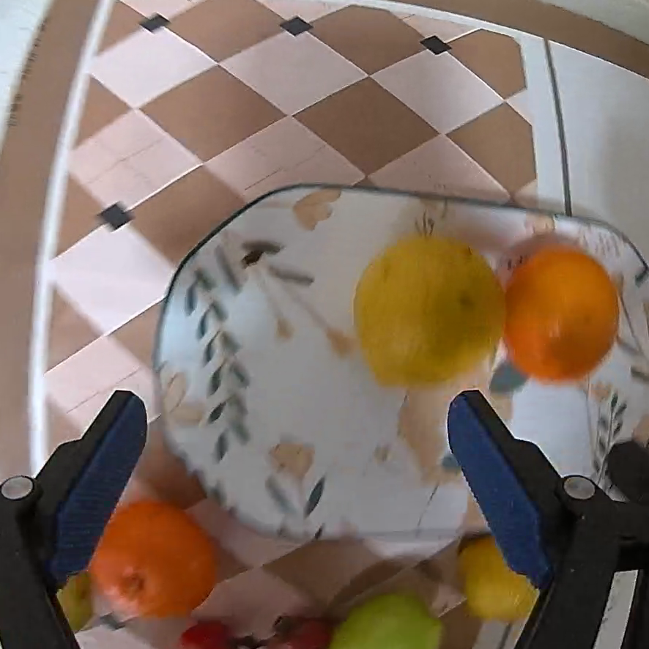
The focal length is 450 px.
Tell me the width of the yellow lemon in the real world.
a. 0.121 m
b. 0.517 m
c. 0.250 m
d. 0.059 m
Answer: d.
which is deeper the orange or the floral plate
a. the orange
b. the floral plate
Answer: b.
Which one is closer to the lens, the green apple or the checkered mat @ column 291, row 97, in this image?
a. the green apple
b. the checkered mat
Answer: a.
